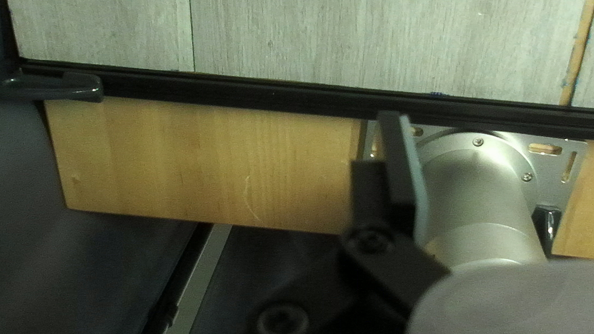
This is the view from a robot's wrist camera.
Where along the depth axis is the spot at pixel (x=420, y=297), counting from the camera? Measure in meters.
0.087 m
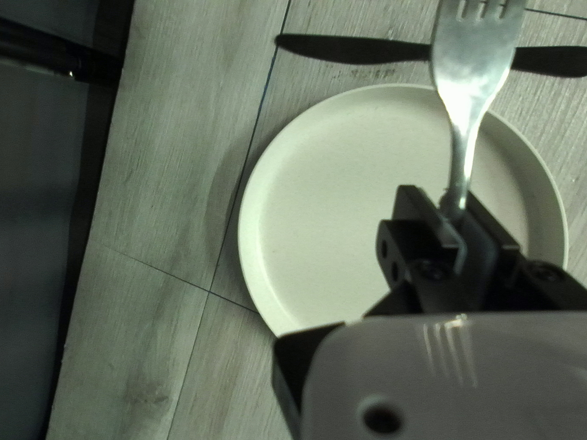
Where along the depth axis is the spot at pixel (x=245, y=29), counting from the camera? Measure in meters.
0.394 m
